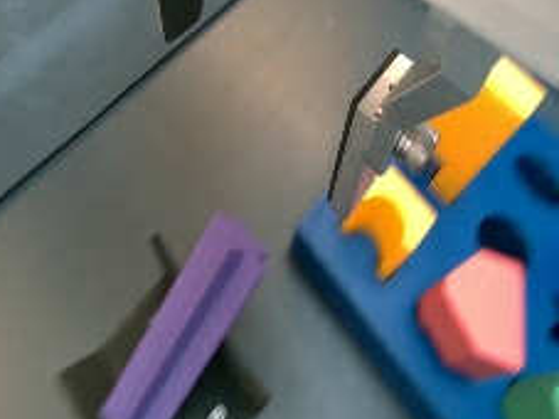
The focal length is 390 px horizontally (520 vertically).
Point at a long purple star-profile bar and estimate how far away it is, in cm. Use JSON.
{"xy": [227, 262], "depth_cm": 23.5}
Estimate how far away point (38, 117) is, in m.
0.377
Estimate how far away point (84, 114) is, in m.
0.398
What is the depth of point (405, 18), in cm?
46.7
